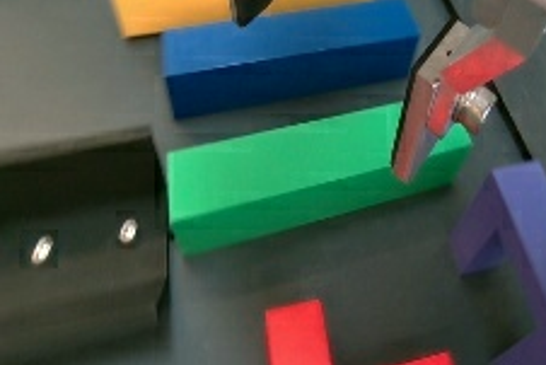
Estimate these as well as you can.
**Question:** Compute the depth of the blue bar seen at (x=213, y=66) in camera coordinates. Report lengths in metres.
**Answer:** 0.269 m

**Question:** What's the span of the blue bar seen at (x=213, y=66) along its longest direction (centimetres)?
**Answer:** 19.4 cm

